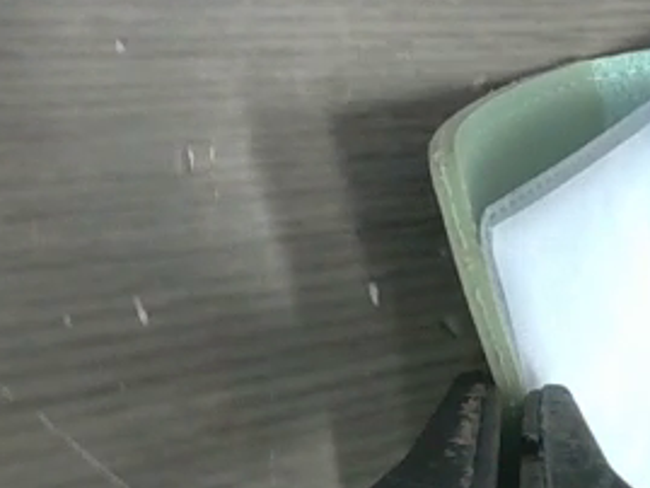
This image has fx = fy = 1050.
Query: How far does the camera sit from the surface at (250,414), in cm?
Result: 15.7 cm
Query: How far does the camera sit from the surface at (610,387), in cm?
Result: 15.3 cm
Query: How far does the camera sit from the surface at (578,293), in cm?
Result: 14.4 cm
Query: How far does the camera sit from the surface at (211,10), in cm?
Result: 14.7 cm
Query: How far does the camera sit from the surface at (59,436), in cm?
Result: 14.8 cm
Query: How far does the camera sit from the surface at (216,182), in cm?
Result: 15.1 cm
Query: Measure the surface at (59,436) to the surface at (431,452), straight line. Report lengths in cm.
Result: 6.0 cm
